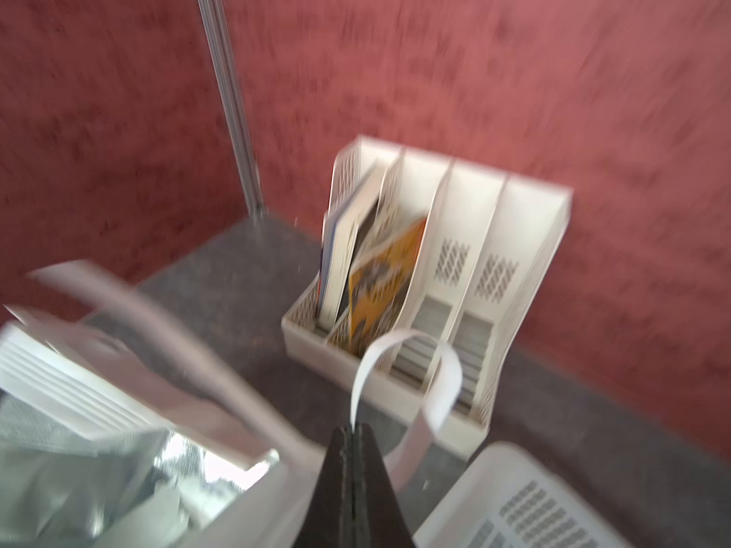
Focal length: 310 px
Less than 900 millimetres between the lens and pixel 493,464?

Yes

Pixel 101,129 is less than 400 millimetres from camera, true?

No

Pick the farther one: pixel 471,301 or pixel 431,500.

pixel 471,301

